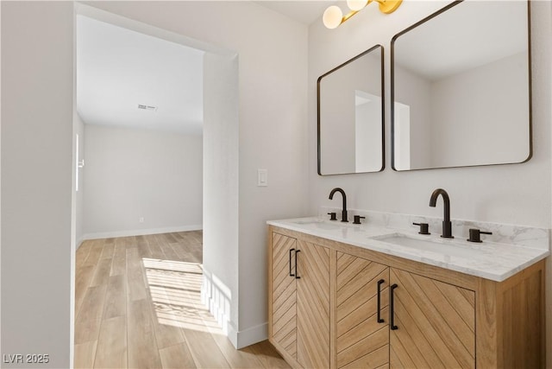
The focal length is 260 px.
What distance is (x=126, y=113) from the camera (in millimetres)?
4836

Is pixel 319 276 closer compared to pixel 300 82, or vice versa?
pixel 319 276

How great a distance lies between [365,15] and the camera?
5.74ft

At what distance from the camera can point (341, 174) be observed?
1931mm

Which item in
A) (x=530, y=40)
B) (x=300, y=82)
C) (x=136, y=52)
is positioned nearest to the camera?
(x=530, y=40)

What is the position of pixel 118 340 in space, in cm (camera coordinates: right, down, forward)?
(-118, 117, 192)

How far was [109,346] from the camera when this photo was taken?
72.8 inches

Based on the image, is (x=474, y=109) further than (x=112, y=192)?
No

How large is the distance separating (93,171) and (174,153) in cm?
178

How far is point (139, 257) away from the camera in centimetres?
415

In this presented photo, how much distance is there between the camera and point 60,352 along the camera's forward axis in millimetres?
1248

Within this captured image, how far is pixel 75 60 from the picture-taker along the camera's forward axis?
1341 mm

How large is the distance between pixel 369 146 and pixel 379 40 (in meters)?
0.68

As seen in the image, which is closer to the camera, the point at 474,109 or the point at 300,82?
the point at 474,109

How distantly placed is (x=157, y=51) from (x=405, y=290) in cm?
293

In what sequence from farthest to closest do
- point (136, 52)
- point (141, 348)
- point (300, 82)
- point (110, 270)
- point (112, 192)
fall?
point (112, 192) → point (110, 270) → point (136, 52) → point (300, 82) → point (141, 348)

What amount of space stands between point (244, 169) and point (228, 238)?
0.58m

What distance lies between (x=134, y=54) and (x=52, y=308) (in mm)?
2438

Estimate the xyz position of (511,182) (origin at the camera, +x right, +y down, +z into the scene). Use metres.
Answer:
(1.04, -0.01, 1.12)

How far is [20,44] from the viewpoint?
1188mm

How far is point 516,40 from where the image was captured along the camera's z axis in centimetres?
111

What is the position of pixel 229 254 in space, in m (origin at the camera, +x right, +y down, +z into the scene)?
(-0.37, 0.56, 2.03)

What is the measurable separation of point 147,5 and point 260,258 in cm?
180
